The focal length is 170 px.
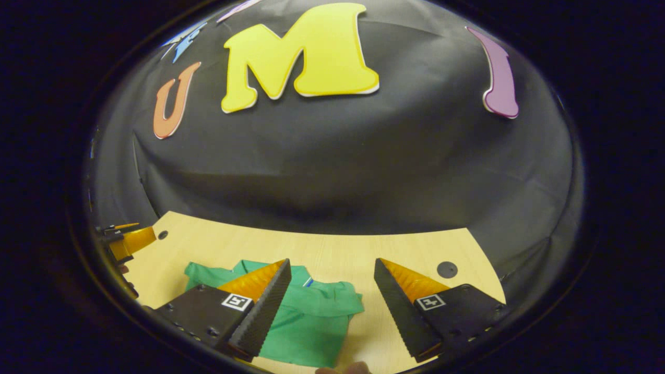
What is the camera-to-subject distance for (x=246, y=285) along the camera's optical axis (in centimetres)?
8.3

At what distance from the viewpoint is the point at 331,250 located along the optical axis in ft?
1.16

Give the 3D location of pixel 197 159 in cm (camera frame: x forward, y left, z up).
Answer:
(35.5, 38.5, 9.1)

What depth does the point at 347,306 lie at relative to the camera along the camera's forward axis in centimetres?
21.6

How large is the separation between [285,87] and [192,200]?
1.805 ft

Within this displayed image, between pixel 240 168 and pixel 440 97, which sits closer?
pixel 440 97

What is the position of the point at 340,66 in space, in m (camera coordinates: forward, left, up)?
(0.223, -0.014, 0.244)

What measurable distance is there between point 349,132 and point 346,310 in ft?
1.18

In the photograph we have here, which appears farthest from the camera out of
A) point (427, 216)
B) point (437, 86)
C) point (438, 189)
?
point (427, 216)

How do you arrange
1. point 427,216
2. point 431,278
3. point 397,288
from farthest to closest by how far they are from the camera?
point 427,216 > point 431,278 > point 397,288

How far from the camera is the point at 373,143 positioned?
0.959 feet

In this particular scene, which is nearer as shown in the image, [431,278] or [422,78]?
[422,78]

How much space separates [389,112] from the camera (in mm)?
256

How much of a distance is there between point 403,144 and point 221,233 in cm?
52.0

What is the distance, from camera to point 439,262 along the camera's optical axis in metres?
0.28

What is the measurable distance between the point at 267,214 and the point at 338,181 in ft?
0.75

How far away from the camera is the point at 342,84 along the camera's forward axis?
242 millimetres

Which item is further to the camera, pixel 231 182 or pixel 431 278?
pixel 231 182

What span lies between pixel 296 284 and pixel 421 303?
0.27 m

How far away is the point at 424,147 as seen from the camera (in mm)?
282

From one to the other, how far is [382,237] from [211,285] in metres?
0.43

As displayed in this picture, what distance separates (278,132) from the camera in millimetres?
305

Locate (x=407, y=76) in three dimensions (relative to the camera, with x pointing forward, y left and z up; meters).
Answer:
(0.211, -0.133, 0.223)
